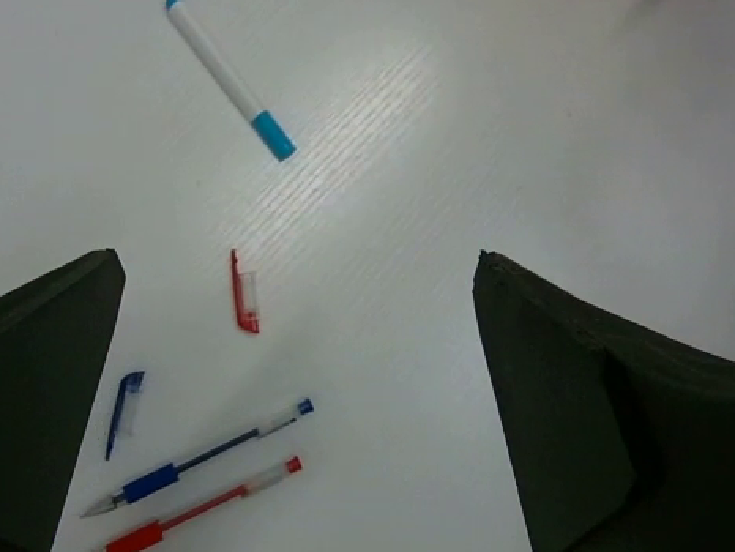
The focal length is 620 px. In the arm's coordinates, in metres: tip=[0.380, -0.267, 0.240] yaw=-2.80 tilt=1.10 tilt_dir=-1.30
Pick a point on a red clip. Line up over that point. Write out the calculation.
Red clip: at (245, 306)
Where the gripper would land: (255, 302)
Offset right in the image ≈ -0.006 m
Offset up in the image ≈ -0.002 m
Image right, in the arm's axes = (cos(yaw), sin(yaw)) = (cos(-2.80), sin(-2.80)) = (-0.942, -0.335)
Image up, in the arm's axes = (-sin(yaw), cos(yaw)) = (0.335, -0.942)
Move = offset right · image right + offset up · image up = -0.006 · (-0.942, -0.335) + (-0.002) · (0.335, -0.942) = (0.005, 0.004) m
Target = tip + move = (0.380, -0.267) + (0.005, 0.004) = (0.385, -0.263) m
Distance to move = √(0.005² + 0.004²) = 0.006 m
Lined up already (within 0.02 m)? 0.006 < 0.02, so yes
